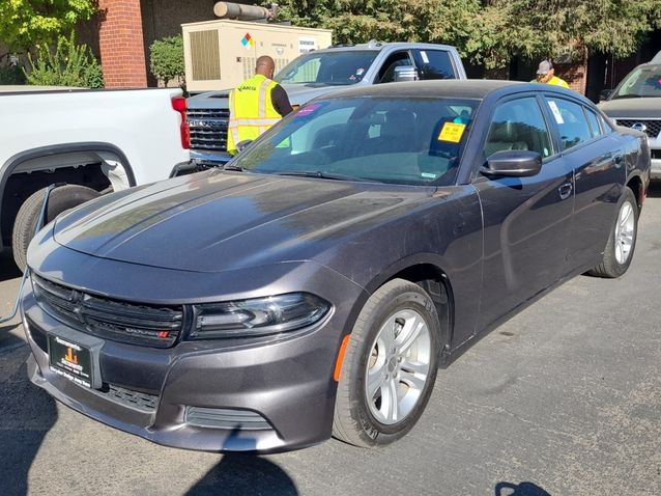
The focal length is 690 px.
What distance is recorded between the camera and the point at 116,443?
3.34m

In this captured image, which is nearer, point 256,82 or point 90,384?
point 90,384

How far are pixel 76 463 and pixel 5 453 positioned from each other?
1.25 ft

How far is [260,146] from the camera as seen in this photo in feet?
15.2

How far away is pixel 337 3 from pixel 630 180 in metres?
10.9

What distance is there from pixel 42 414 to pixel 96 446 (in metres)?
0.51

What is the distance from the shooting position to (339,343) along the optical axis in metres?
2.77

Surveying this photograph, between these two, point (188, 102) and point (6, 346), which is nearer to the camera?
point (6, 346)

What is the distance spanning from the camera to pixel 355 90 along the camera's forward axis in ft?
15.4

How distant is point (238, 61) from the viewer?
37.8ft

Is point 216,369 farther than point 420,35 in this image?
No

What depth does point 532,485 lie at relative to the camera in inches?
117

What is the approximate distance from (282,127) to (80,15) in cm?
1026

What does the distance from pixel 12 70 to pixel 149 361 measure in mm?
14556

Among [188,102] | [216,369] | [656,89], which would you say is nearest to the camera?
[216,369]

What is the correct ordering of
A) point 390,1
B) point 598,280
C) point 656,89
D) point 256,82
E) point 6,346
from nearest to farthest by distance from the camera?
point 6,346 < point 598,280 < point 256,82 < point 656,89 < point 390,1

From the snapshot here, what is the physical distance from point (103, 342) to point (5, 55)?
16.1 m

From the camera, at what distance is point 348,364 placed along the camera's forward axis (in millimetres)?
2855

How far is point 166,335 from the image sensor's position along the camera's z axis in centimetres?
271

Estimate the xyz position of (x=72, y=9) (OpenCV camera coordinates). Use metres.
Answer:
(-4.94, -4.54, 13.21)

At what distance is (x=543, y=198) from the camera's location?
13.8 ft

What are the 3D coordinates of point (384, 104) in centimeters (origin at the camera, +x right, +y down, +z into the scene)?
(34, -90, 432)

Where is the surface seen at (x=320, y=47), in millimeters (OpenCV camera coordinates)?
(-186, -3785, 13055)
